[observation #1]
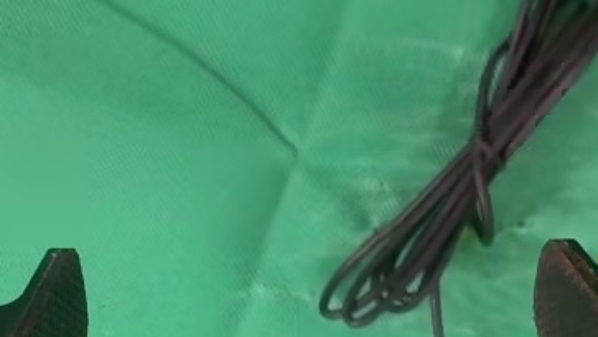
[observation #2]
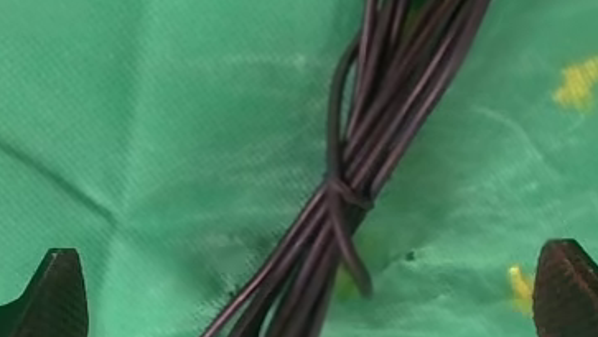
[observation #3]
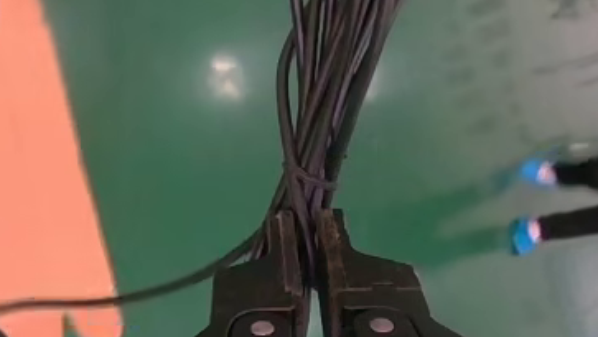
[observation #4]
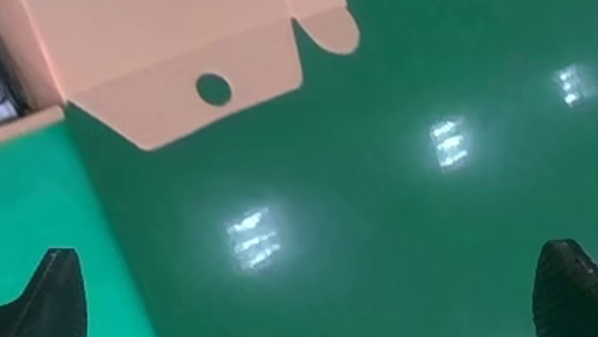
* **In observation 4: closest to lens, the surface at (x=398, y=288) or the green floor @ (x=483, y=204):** The surface at (x=398, y=288)
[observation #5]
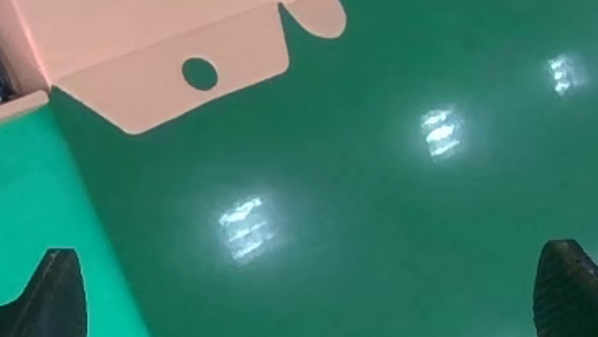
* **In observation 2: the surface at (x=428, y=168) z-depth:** 18 cm
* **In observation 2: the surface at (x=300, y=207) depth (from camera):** 18 cm
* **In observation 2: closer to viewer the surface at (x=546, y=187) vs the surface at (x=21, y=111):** The surface at (x=21, y=111)
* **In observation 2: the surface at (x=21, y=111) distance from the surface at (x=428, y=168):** 10 cm
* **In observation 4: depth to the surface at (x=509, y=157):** 74 cm
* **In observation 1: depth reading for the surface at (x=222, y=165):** 22 cm
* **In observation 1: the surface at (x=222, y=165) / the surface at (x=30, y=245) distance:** 6 cm
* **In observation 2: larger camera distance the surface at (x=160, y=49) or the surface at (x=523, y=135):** The surface at (x=523, y=135)
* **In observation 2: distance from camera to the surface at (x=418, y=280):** 19 cm
